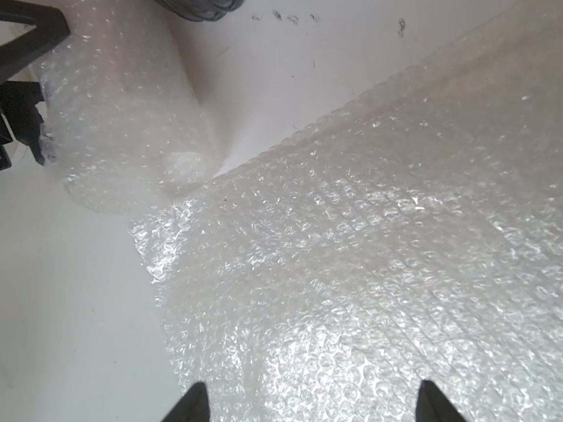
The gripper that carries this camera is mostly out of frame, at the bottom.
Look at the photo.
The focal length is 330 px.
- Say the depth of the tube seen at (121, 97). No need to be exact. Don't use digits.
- Twenty centimetres
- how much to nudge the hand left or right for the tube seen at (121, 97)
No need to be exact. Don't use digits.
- Left: twelve centimetres
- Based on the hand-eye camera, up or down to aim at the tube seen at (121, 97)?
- Up
